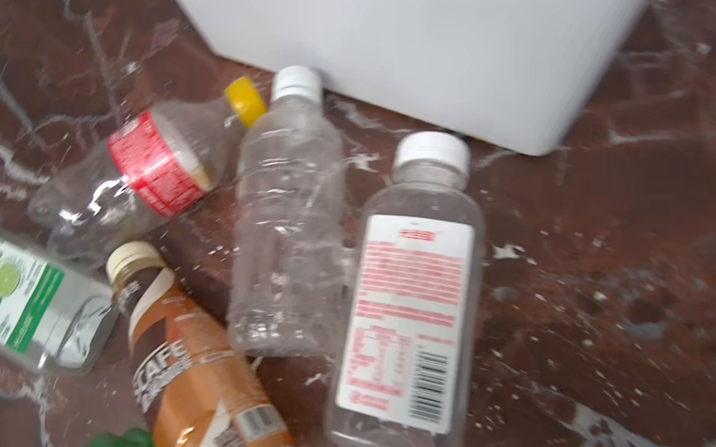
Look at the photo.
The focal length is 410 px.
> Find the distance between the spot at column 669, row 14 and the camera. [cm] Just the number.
27.9
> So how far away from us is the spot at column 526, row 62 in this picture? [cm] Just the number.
19.6
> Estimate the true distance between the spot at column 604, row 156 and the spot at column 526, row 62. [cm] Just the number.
9.5
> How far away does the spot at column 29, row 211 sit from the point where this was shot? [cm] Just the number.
23.8
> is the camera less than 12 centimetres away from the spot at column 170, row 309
No
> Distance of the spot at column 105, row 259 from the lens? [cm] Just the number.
25.5
